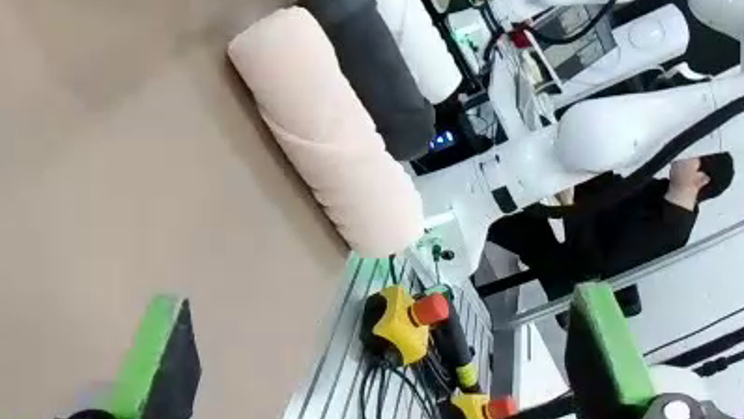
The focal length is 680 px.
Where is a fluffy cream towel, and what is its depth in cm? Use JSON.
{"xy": [285, 57], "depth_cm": 50.6}
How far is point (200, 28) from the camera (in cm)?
50.7
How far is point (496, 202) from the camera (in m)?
1.05
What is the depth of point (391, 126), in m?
0.69
